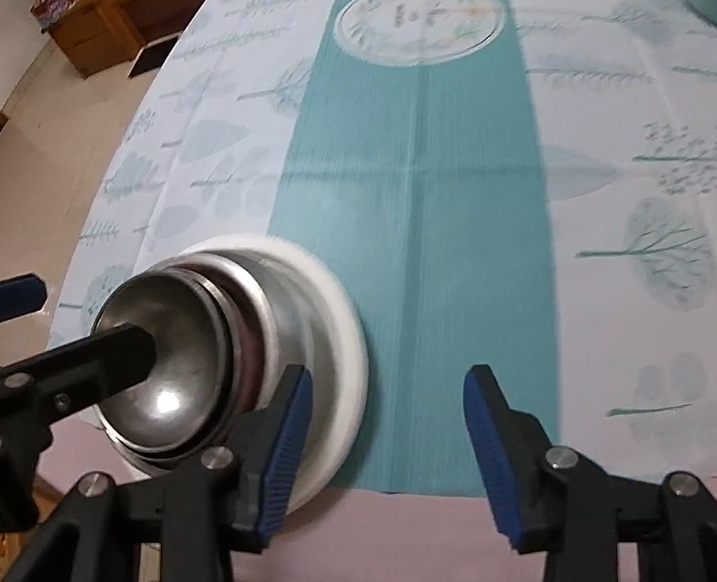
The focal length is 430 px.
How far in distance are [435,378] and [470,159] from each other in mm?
180

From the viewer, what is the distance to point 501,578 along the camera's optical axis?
0.216 meters

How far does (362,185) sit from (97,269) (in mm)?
283

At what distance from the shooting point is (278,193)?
0.363 metres

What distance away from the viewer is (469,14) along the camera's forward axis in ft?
1.344

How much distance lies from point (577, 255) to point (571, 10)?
1.105 feet

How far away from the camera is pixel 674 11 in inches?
14.02

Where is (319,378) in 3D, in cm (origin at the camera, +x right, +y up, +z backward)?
(-2.6, -5.8, -28.0)

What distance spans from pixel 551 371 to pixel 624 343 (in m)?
0.058

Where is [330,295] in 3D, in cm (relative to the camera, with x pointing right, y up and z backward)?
(-1.9, -0.3, -29.6)

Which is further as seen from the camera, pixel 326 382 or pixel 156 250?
pixel 156 250

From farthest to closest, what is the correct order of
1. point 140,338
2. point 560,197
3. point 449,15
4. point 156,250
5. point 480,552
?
point 449,15, point 156,250, point 560,197, point 480,552, point 140,338

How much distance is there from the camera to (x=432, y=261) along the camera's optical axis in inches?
12.11

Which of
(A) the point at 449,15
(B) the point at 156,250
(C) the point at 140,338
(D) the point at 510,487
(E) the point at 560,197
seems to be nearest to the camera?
(D) the point at 510,487

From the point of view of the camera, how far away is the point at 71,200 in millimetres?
1568

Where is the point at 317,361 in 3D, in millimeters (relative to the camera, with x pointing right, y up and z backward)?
(-28, -47, -285)

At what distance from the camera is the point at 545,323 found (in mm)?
272

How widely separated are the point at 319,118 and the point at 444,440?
305mm

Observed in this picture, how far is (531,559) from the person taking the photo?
21.6 cm

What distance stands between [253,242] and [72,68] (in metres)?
2.991

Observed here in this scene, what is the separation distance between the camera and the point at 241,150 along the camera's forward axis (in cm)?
39.4

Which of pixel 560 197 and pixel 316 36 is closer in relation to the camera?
pixel 560 197
